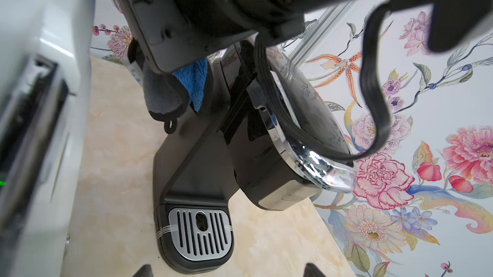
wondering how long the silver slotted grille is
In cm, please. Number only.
10.7

